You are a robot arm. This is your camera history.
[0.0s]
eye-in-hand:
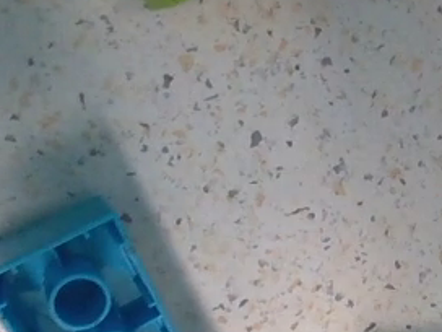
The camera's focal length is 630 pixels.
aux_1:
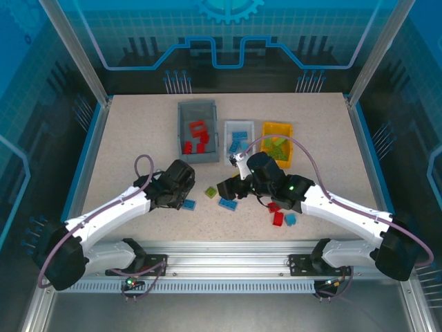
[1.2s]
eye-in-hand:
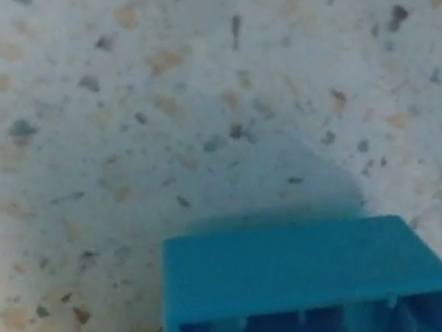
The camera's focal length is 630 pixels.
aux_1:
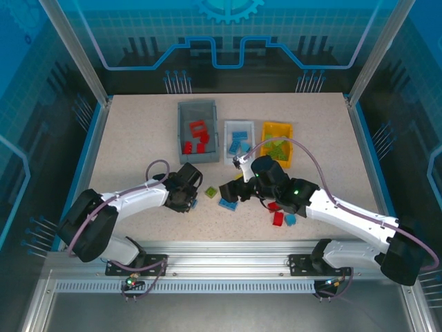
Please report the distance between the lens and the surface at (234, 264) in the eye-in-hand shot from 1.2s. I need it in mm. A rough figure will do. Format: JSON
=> {"result_mm": 73}
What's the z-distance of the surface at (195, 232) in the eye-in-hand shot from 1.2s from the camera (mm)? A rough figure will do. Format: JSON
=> {"result_mm": 85}
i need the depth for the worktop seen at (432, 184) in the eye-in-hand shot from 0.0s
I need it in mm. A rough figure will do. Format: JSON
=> {"result_mm": 193}
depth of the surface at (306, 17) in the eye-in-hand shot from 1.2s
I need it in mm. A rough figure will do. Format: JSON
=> {"result_mm": 79}
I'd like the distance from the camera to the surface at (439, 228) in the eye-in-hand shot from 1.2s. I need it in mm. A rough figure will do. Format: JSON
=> {"result_mm": 91}
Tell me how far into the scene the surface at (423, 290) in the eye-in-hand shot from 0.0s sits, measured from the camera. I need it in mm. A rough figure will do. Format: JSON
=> {"result_mm": 199}
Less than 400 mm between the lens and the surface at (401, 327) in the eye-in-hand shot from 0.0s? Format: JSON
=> {"result": true}
